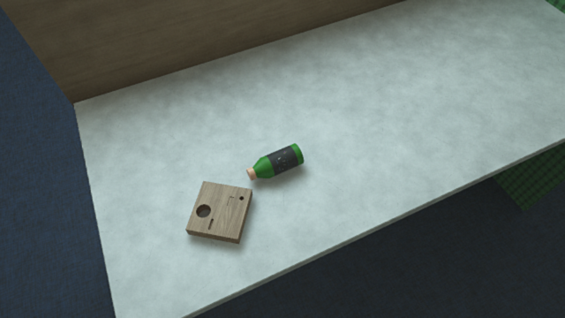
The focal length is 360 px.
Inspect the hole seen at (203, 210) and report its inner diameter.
3.3 cm.

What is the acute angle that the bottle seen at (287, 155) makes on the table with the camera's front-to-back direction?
63°.

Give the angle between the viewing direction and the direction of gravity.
34°.

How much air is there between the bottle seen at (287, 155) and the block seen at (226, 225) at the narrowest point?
2.4 cm.

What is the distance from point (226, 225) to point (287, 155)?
21.1 cm.

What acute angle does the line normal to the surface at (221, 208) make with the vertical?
0°.

